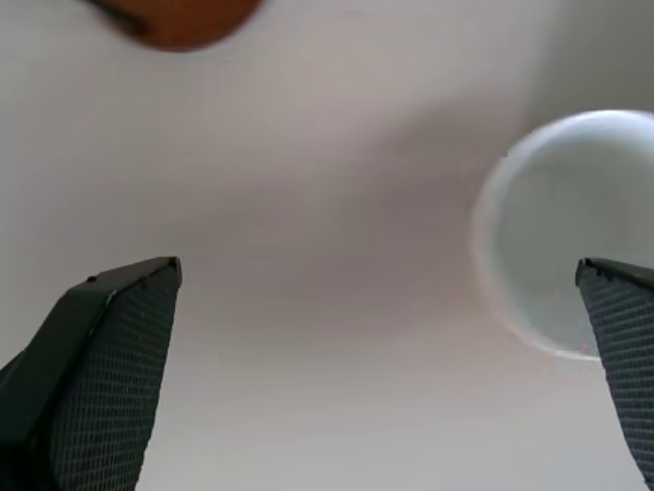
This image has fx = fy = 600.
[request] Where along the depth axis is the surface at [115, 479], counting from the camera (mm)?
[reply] 73 millimeters.
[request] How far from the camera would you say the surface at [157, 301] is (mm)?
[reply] 91 millimeters.
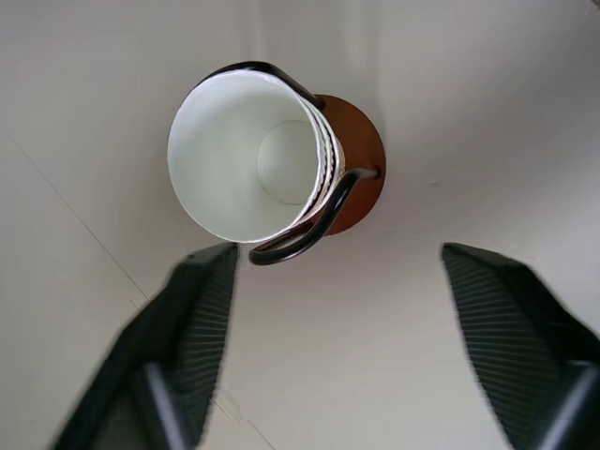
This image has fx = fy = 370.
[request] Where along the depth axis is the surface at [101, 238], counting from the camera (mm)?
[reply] 348 millimeters.
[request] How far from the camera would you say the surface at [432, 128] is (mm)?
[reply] 255 millimeters.
